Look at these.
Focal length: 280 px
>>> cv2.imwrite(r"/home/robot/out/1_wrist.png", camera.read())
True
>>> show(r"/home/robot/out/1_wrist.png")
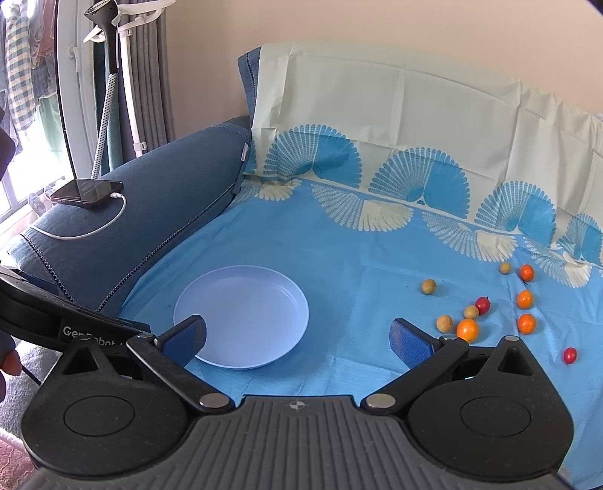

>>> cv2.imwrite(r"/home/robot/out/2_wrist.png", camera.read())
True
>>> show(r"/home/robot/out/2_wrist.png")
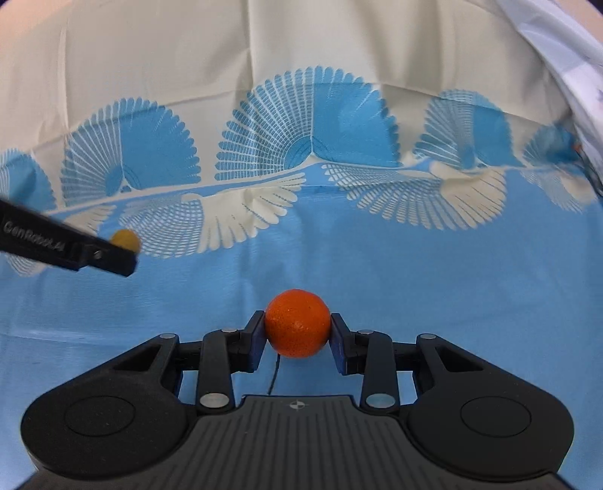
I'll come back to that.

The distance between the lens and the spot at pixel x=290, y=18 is 288 millimetres.
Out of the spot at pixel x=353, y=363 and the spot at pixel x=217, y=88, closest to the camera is the spot at pixel x=353, y=363.
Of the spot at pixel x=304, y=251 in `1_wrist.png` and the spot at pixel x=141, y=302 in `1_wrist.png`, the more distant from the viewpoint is the spot at pixel x=304, y=251 in `1_wrist.png`.
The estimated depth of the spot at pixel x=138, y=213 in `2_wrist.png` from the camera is 343 millimetres.
